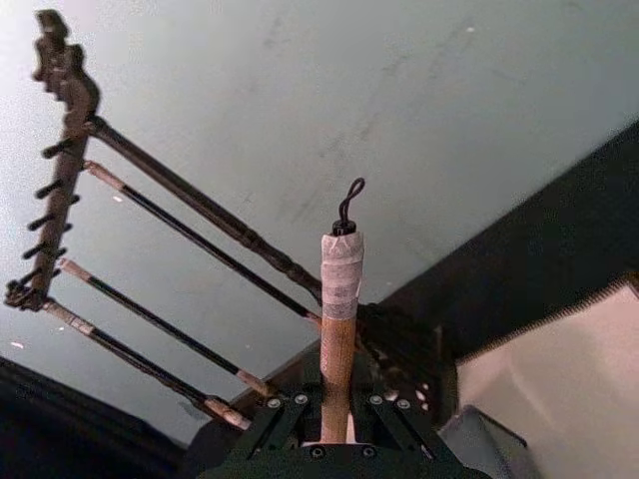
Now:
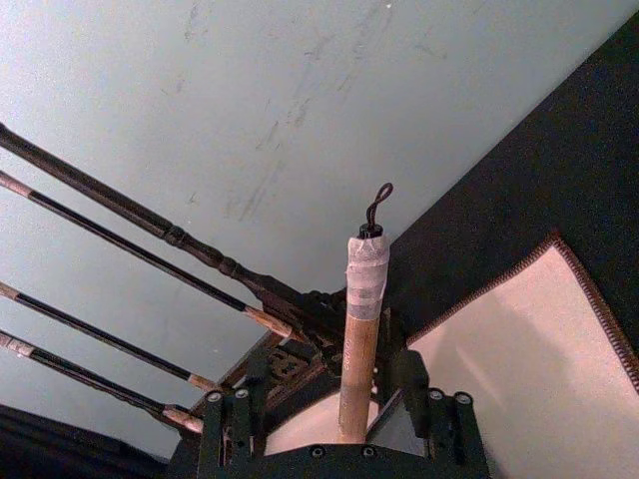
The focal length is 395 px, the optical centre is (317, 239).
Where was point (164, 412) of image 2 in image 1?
[206, 402]
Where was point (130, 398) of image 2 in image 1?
[175, 384]
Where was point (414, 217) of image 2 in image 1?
[467, 236]
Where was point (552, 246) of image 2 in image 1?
[626, 285]
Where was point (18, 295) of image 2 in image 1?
[90, 278]
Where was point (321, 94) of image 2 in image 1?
[392, 108]
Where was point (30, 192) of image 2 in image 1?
[123, 185]
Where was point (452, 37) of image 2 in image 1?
[533, 64]
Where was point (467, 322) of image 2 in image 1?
[526, 351]
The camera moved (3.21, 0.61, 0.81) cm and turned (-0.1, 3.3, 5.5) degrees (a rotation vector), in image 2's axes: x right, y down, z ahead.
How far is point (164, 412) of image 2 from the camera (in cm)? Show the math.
Match in image 1: (206, 402)
Lens distortion: small
With the camera's turn undone = (206, 402) rotated by (0.1, -3.3, -5.5) degrees = (198, 415)
Parallax in x = 198 - 164 = 34 px
Pixels from centre = 198 - 317 = -119 px
Depth = (focal length * move right - pixels from centre * move ahead) / parallax = (395 * 3.21 - (-119) * 0.81) / 34 = (1267.95 - (-96.39)) / 34 = 1364.34 / 34 = 40.1 cm
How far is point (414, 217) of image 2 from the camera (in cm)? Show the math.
Match in image 1: (467, 236)
Lens distortion: small
With the camera's turn undone = (467, 236) rotated by (0.1, -3.3, -5.5) degrees = (441, 222)
Parallax in x = 441 - 414 = 27 px
Pixels from centre = 441 - 317 = 124 px
Depth = (focal length * move right - pixels from centre * move ahead) / parallax = (395 * 3.21 - 124 * 0.81) / 27 = (1267.95 - 100.44) / 27 = 1167.51 / 27 = 43.2 cm
